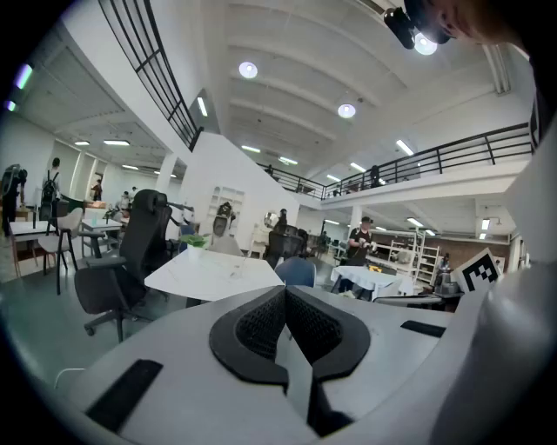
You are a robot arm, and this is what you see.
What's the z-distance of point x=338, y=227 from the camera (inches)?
I'd say 278.9 in.
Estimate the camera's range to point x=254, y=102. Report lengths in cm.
About 439.7 cm from the camera.
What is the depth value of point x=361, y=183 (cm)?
Roughly 427.2 cm from the viewpoint.
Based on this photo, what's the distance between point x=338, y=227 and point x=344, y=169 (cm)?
About 338.2 cm, straight-line.
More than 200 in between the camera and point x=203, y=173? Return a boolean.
false
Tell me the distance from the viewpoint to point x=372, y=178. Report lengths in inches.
151.4 in, roughly.
